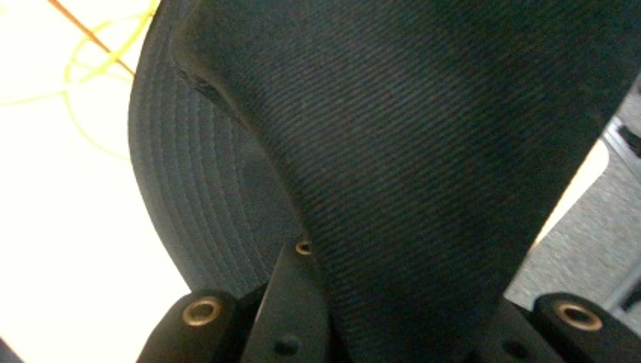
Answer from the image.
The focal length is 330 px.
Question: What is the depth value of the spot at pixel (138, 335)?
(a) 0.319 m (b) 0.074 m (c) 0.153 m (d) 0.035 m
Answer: (a) 0.319 m

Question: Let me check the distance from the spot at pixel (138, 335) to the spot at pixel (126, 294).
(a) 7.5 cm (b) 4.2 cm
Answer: (b) 4.2 cm

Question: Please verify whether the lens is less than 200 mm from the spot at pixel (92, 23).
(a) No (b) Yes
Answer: (a) No

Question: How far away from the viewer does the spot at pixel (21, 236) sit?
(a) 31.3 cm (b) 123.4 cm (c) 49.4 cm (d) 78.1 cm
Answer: (a) 31.3 cm

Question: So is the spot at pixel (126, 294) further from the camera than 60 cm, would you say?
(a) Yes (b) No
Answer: (b) No

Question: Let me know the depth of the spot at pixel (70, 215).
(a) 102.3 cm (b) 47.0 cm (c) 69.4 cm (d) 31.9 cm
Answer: (d) 31.9 cm

